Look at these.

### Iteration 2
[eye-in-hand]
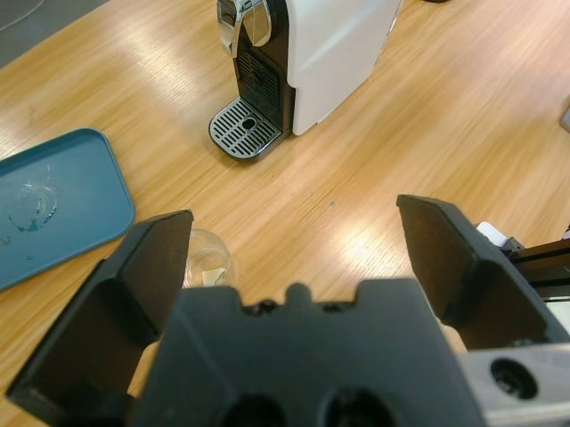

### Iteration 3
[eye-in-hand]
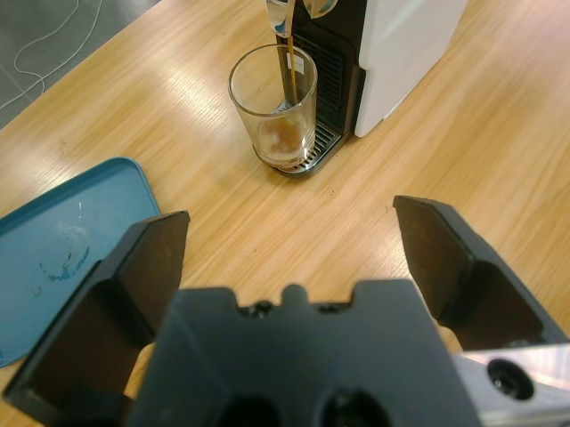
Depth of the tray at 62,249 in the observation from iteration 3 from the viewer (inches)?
12

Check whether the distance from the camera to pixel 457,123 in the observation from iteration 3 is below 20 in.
yes

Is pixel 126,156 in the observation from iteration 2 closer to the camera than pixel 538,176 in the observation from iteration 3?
no

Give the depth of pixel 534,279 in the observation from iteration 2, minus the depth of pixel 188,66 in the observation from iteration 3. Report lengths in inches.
-4

